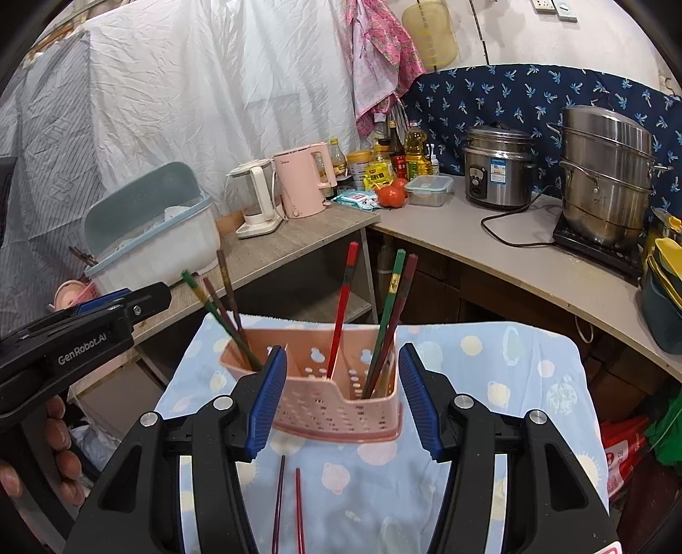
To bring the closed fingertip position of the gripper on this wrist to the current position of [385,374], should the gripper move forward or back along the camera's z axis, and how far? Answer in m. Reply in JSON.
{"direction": "forward", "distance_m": 0.144}

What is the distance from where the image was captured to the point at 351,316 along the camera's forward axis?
94.3 centimetres

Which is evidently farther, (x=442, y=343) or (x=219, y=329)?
(x=219, y=329)

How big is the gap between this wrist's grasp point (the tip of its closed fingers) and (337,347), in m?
0.14

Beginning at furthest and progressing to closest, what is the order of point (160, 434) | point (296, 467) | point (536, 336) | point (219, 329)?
1. point (219, 329)
2. point (536, 336)
3. point (296, 467)
4. point (160, 434)

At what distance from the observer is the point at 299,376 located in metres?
0.32

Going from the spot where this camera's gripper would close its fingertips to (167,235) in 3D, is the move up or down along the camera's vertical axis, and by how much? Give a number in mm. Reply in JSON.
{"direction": "up", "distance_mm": 160}

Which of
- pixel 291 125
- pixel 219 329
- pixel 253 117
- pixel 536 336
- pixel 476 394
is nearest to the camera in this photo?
pixel 476 394

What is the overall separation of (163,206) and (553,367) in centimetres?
102.1

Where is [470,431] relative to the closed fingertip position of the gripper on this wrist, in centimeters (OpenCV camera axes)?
(3.6, 0.5, -6.7)

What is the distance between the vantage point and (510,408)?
0.27 m

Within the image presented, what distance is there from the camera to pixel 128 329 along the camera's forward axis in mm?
86

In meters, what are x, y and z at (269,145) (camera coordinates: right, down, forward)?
(-0.275, -0.530, 0.866)

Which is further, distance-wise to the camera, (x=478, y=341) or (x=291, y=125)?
(x=291, y=125)

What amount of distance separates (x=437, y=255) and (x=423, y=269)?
0.09m

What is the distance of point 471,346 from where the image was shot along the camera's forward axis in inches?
14.09

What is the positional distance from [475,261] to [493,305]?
18.8cm

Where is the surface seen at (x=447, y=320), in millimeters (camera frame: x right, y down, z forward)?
(371, 119, 882)

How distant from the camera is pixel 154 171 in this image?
1.790 ft

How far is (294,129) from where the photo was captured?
0.89 metres

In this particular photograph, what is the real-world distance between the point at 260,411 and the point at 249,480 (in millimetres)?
298

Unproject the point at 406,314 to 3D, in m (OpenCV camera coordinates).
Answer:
(0.265, 0.115, 1.081)

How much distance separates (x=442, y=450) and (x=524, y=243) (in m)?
0.67

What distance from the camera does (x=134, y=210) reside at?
1.971 feet

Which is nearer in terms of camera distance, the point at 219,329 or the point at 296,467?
the point at 296,467

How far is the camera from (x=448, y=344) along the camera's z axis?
1.213 feet

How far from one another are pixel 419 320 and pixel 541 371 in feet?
2.40
